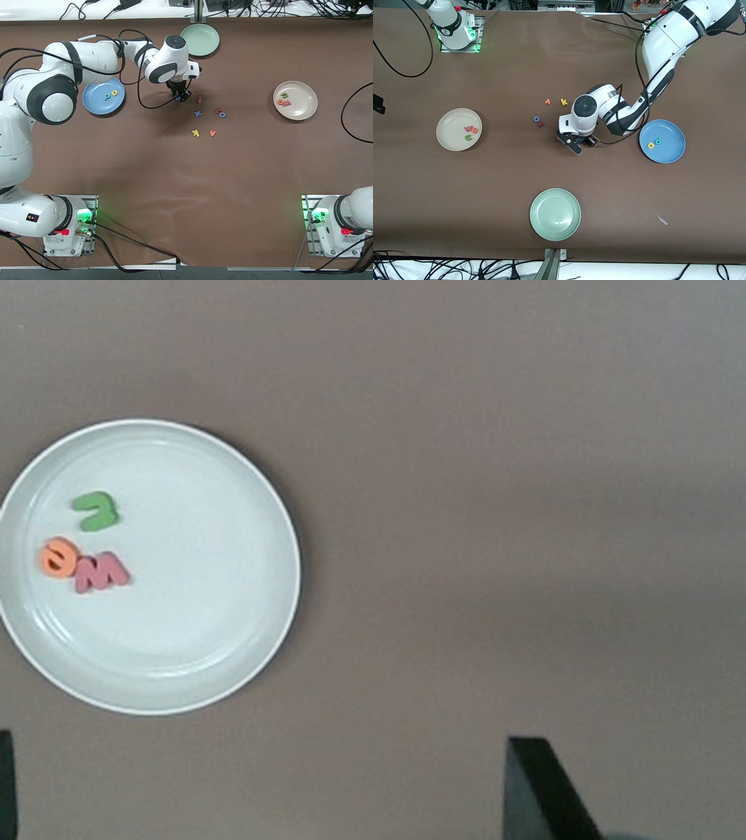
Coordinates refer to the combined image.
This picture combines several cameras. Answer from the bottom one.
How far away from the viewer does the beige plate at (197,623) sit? 56.1 centimeters
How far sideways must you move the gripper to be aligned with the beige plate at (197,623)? left: 7.0 centimeters
